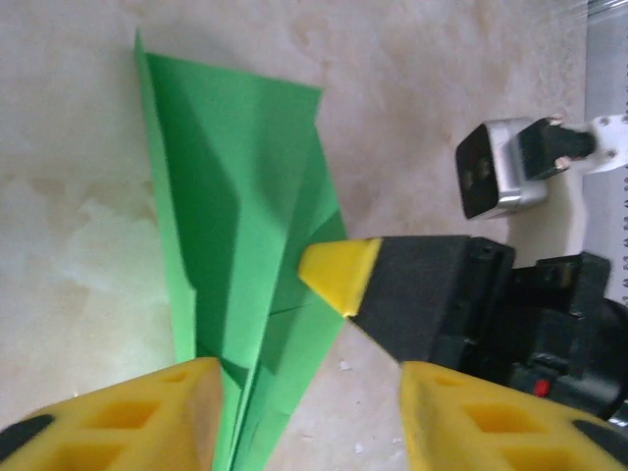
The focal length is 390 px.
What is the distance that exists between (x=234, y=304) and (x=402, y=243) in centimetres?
6.8

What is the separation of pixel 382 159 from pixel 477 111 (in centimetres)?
14.6

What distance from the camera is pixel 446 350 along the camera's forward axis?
0.144 metres

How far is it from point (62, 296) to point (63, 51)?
0.280 ft

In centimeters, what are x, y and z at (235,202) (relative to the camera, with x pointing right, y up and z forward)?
(-2.4, 1.2, 13.2)

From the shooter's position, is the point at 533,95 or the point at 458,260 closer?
the point at 458,260

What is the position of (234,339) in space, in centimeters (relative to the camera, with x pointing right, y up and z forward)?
(-2.6, -3.6, 13.8)

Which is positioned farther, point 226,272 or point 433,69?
point 433,69

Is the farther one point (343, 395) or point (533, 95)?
point (533, 95)

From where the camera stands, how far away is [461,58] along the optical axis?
31.8 centimetres

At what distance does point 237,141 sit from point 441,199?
0.684 feet

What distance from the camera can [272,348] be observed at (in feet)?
0.548

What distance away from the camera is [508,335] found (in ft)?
0.445

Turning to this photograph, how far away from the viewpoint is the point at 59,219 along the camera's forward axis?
13.2 centimetres

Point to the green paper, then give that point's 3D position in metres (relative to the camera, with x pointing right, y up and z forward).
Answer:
[235,196], at (-0.025, 0.014, 0.132)

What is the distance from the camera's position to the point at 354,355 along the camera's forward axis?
231 millimetres

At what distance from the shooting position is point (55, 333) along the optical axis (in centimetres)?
13.1

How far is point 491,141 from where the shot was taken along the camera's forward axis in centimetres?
17.2
